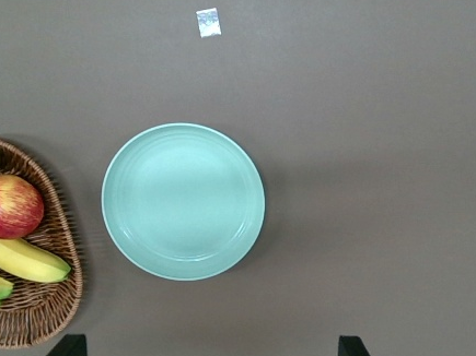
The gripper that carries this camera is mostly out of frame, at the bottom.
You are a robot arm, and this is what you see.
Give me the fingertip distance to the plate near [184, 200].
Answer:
I'd put it at 14.8 in.
